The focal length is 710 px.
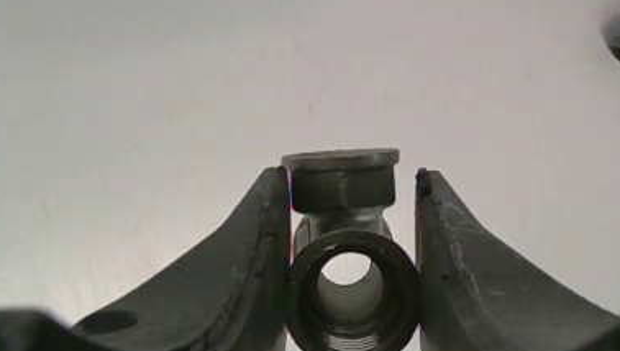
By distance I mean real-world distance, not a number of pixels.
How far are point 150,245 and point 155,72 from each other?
0.062 meters

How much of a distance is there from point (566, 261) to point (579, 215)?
0.025m

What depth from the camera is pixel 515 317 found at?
2.98 inches

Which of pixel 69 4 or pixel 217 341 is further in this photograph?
pixel 69 4

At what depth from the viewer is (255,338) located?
0.084 meters

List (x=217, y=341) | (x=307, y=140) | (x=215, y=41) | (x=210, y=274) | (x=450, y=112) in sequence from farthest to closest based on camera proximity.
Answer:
(x=450, y=112)
(x=307, y=140)
(x=215, y=41)
(x=210, y=274)
(x=217, y=341)

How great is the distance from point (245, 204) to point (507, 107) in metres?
0.221

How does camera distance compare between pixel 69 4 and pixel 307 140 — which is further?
pixel 307 140

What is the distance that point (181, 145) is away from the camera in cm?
25.8

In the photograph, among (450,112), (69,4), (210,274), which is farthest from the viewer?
(450,112)

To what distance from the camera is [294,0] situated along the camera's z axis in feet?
0.860

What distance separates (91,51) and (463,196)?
0.563ft

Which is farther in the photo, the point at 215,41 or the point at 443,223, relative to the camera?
the point at 215,41

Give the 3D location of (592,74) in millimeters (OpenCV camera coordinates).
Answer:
(140, -50, 335)

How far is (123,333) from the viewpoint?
0.073 meters

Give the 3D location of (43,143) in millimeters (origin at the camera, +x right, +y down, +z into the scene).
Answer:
(-87, -11, 238)

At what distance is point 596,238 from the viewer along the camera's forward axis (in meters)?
0.363

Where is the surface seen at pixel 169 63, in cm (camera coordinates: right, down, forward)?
(-4.9, -4.0, 24.9)

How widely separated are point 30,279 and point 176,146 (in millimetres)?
65

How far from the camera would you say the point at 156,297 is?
0.288 ft

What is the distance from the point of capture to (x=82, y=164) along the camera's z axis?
24.5cm

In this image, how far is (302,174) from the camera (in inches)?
5.93
